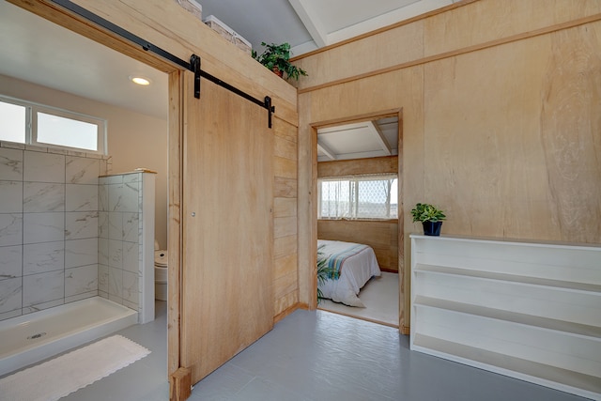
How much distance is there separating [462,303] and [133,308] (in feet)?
10.1

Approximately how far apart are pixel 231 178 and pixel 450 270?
185 cm

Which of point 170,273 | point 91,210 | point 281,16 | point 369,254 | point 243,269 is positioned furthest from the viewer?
point 369,254

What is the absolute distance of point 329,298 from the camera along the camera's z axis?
3270mm

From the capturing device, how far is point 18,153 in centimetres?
237

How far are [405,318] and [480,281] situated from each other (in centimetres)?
70

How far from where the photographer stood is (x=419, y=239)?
2.05m

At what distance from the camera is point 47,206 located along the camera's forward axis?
253 cm

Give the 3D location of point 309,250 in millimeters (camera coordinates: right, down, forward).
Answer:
(98, 549, 2668)

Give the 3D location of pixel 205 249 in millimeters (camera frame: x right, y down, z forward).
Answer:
(-644, 330, 1635)

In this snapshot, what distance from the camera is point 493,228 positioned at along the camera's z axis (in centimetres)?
187

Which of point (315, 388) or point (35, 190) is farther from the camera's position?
point (35, 190)

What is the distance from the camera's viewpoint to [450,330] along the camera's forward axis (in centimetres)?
199

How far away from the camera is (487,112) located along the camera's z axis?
1.89 metres

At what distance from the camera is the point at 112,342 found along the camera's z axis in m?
2.06

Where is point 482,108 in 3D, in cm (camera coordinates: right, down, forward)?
(143, -72, 191)

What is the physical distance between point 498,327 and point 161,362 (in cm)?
253

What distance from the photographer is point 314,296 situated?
268cm

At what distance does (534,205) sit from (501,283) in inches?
24.0

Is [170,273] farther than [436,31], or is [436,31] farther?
[436,31]

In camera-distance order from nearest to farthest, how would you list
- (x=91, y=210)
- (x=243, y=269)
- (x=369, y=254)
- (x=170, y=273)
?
(x=170, y=273), (x=243, y=269), (x=91, y=210), (x=369, y=254)

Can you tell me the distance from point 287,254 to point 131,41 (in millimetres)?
2056

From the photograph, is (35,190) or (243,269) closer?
(243,269)
